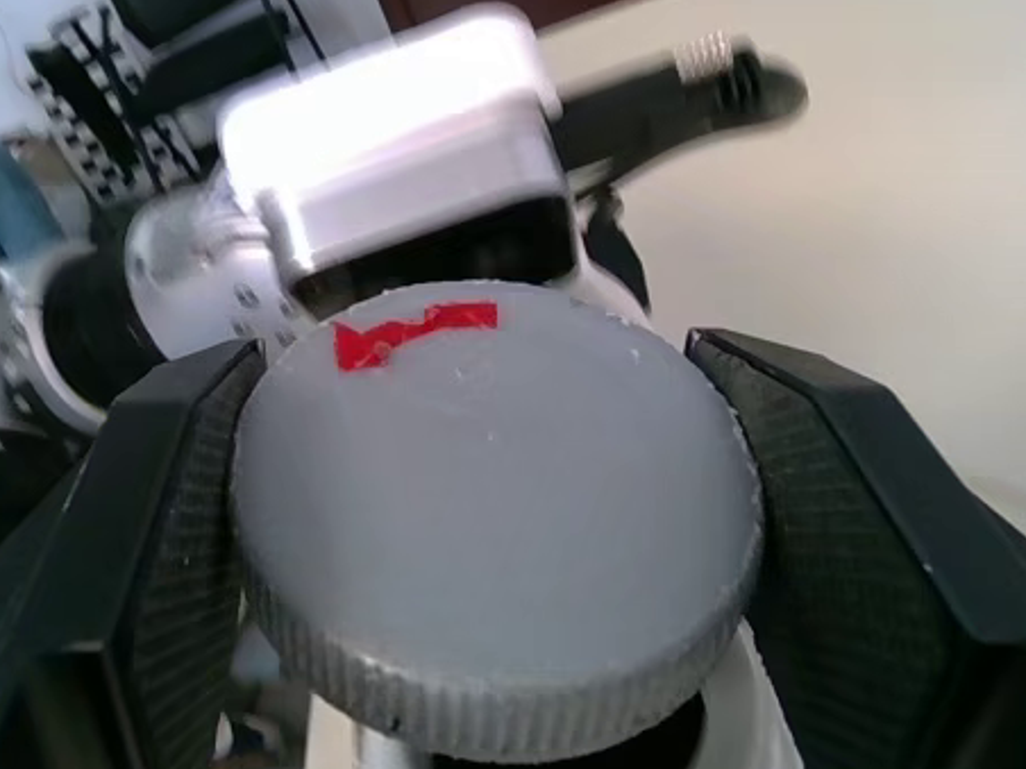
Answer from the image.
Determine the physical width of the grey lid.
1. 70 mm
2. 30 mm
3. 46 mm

3

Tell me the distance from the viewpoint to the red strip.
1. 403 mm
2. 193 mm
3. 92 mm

3

